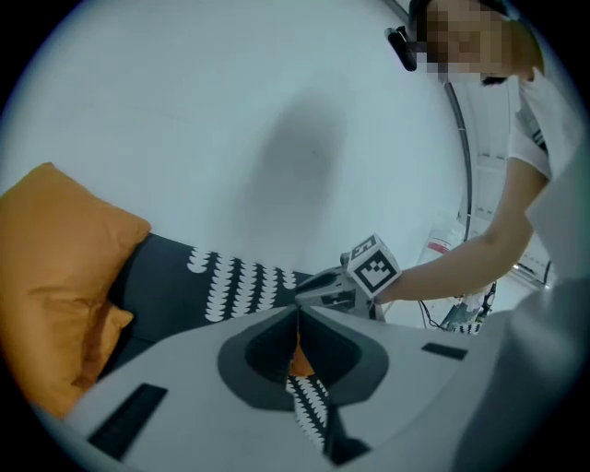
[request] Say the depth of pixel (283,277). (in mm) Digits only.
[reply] 422
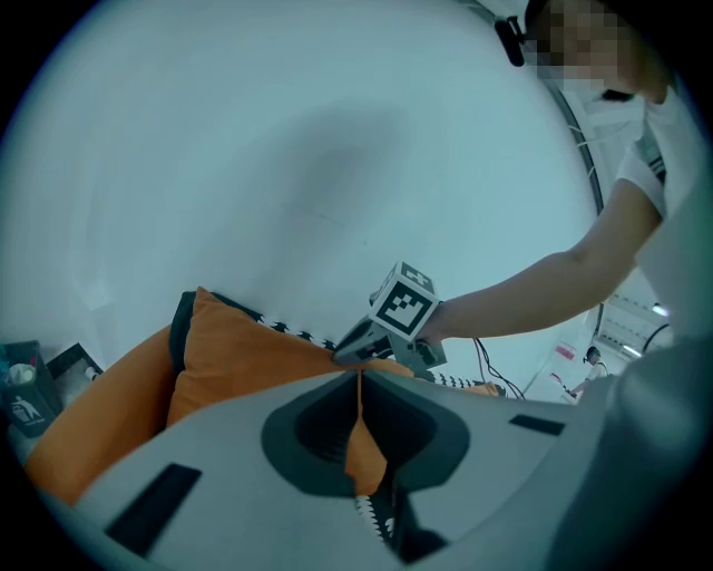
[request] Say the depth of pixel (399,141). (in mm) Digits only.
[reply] 343
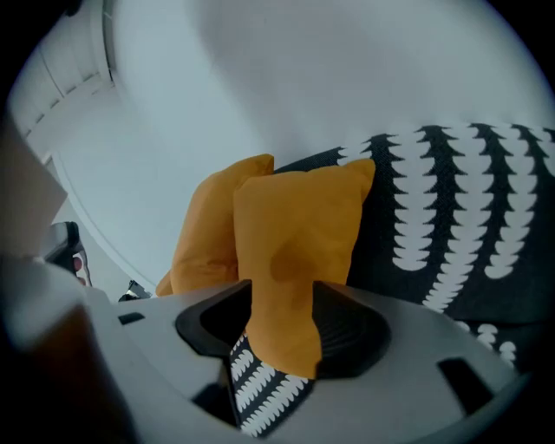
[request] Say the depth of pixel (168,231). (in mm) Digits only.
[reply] 900
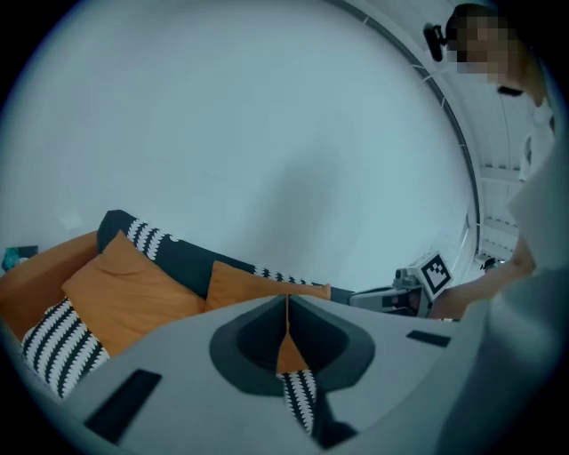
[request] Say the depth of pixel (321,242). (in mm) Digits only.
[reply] 610
